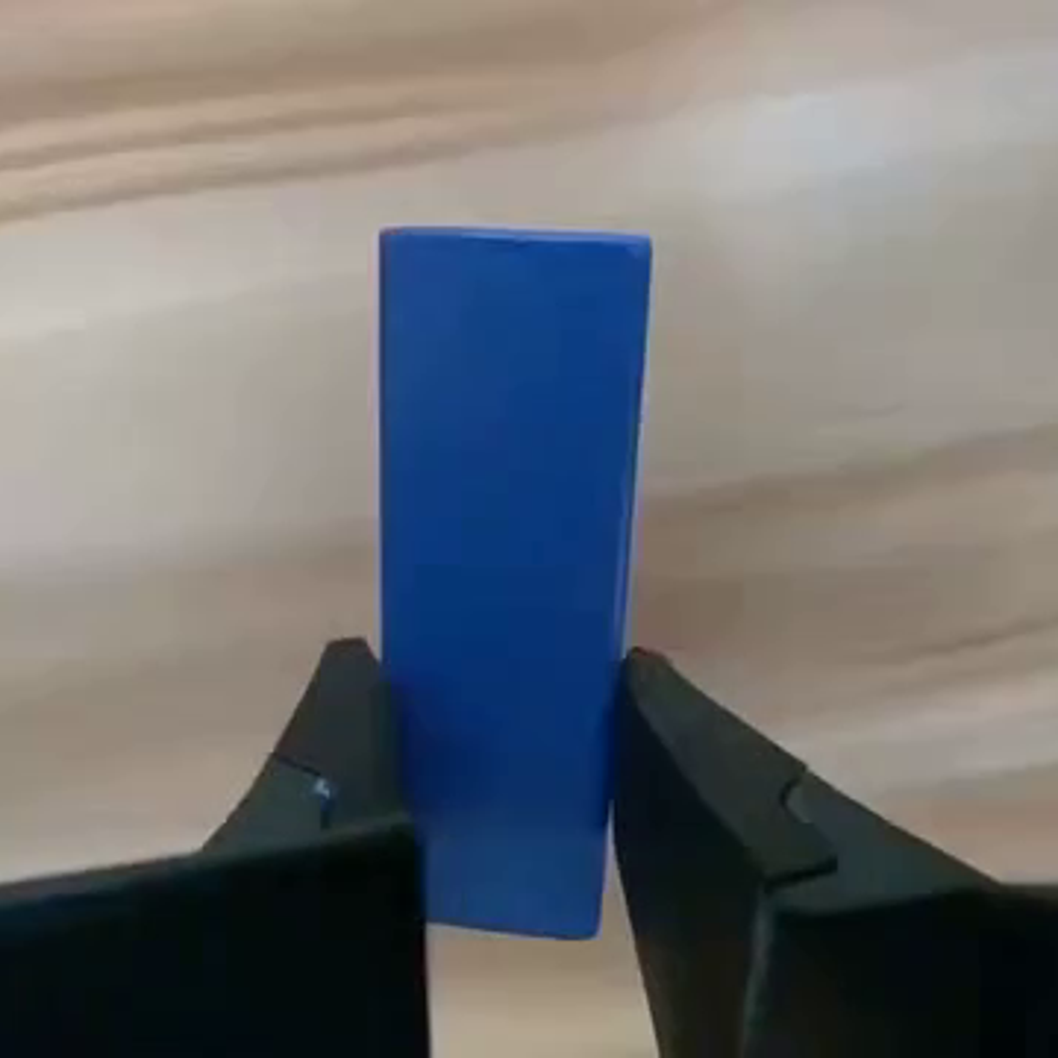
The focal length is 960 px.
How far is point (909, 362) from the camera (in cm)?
12.5
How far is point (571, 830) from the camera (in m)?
0.10
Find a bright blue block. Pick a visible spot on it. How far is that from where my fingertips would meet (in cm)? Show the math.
Where the fingertips would meet: at (570, 692), depth ~ 10.9 cm
Bright blue block: at (515, 307), depth ~ 8.5 cm
Forward = object depth - fingertip depth = 8.5 - 10.9 = -2.4 cm
Right of the fingertips ~ -0.7 cm
Down from the fingertips ~ -3.8 cm
Total distance = sqrt(forward**2 + right**2 + down**2) = sqrt((-2.4)**2 + (-0.7)**2 + (-3.8)**2) = 4.5 cm
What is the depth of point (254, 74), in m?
0.12
